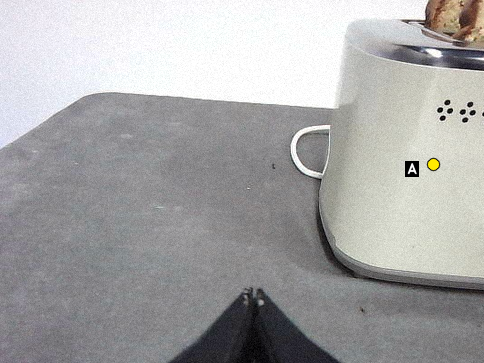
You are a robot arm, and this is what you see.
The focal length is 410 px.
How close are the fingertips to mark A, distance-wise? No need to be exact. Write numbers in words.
nineteen centimetres
